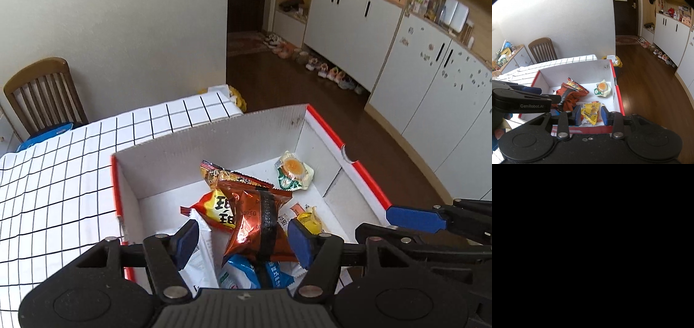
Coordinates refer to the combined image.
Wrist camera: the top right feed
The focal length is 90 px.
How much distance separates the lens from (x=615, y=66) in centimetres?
115.4

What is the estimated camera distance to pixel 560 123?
0.072 m

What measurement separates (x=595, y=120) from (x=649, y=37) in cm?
258.8

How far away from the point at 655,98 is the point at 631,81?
0.448 m

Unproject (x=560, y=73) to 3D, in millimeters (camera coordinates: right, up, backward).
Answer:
(-118, 48, -341)

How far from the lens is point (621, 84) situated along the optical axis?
4.262ft

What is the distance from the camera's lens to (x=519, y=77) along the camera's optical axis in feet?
1.694

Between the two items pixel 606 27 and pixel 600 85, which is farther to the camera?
pixel 606 27

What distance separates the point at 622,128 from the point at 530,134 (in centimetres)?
6.8

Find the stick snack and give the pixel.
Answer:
(604, 105)

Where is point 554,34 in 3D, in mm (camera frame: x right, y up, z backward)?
(-464, 650, -996)

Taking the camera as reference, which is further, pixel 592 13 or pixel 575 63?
pixel 592 13

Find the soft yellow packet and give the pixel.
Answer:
(591,112)

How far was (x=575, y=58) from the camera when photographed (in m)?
0.524

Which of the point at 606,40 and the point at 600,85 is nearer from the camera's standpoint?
the point at 600,85

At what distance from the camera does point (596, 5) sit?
0.754m

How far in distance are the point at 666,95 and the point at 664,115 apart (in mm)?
339

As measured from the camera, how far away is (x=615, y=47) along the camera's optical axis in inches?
46.18

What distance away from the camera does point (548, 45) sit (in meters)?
1.030
